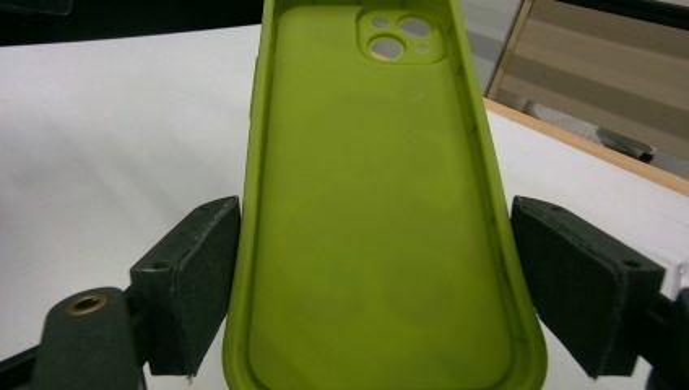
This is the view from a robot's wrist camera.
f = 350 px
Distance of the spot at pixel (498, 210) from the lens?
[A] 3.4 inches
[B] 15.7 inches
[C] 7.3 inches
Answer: A
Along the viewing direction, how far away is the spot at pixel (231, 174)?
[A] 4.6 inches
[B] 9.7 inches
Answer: B
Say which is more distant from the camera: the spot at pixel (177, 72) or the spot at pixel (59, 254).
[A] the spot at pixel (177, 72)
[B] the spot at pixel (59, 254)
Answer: A
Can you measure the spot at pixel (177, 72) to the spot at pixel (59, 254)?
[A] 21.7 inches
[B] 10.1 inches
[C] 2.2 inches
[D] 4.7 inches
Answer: B
